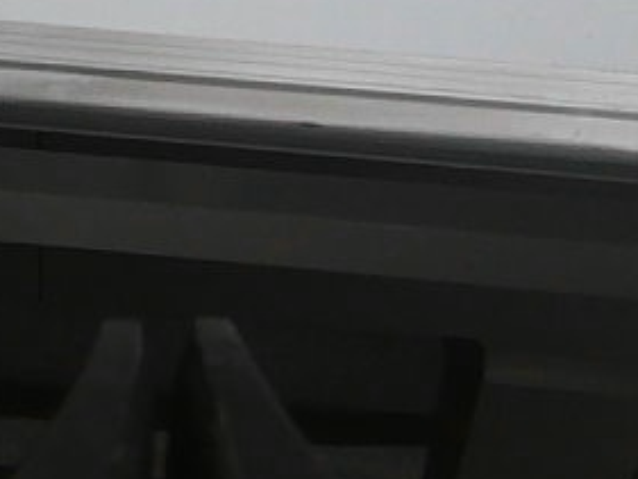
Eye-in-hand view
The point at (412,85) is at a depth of 24.3 centimeters.
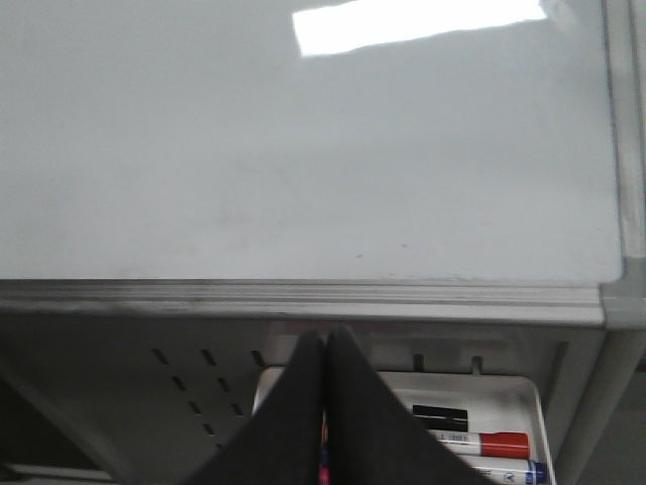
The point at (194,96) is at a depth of 26.2 centimeters.
